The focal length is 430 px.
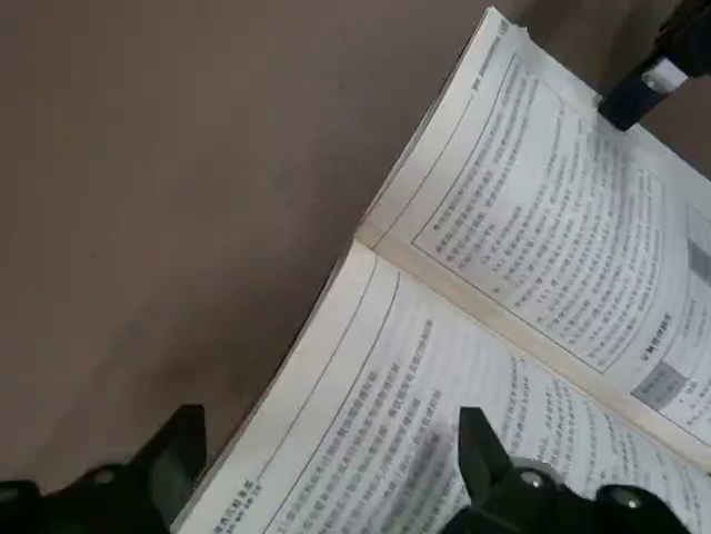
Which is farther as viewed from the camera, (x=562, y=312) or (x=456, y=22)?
(x=456, y=22)

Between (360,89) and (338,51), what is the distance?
22 millimetres

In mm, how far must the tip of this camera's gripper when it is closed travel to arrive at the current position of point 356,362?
20

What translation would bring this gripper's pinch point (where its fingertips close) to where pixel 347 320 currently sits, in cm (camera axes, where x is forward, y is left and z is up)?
(0.5, -0.4, 3.3)

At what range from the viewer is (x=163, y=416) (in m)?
0.17

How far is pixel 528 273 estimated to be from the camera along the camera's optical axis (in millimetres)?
198

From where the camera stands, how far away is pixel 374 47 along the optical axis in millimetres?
222

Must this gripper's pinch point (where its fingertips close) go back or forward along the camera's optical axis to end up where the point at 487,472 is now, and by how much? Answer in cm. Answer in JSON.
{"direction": "back", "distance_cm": 4.9}

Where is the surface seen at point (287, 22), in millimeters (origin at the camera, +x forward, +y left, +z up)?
(210, 35, 123)

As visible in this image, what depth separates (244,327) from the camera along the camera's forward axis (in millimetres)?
184

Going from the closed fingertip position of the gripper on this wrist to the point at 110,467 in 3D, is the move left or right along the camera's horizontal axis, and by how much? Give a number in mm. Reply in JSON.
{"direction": "left", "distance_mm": 49}

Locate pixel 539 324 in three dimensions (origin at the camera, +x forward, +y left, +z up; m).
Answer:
(0.204, -0.086, -0.024)

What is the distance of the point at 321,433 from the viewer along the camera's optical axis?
0.15m

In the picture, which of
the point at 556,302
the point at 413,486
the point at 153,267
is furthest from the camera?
the point at 556,302

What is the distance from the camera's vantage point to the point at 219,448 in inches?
6.82

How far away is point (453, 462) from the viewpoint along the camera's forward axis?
0.16 metres

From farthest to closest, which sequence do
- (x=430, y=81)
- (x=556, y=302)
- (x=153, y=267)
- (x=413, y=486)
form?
(x=430, y=81) > (x=556, y=302) > (x=153, y=267) > (x=413, y=486)

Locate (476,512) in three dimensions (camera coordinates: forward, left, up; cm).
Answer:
(7.8, -2.2, -4.3)

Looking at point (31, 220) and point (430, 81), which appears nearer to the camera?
point (31, 220)

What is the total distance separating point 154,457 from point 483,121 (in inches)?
7.04

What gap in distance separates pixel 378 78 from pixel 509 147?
0.08 meters

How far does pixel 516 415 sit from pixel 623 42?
251 millimetres

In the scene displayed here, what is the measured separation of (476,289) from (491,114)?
8.1 cm

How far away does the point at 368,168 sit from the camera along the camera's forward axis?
21.1 cm

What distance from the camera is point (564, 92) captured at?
9.15 inches

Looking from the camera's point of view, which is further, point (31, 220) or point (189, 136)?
point (189, 136)

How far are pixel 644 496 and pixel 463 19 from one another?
0.24 meters
